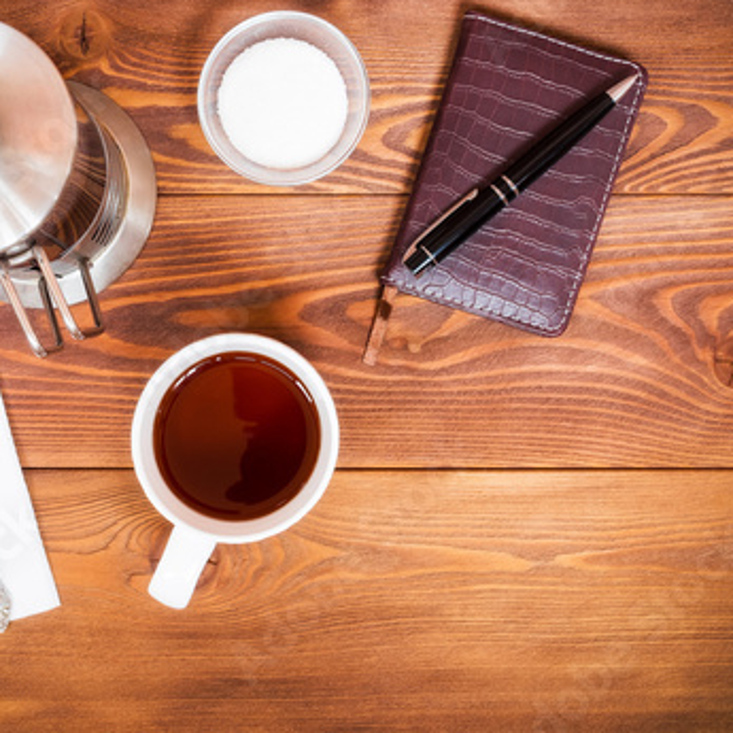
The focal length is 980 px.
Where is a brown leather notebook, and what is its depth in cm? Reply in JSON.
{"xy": [479, 154], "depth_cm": 46.7}
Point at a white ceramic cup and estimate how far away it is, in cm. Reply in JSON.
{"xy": [200, 525], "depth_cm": 43.8}
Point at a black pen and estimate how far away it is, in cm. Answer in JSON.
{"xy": [508, 183], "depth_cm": 45.8}
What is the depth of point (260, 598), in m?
0.485
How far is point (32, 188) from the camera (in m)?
0.365
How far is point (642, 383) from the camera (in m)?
0.488
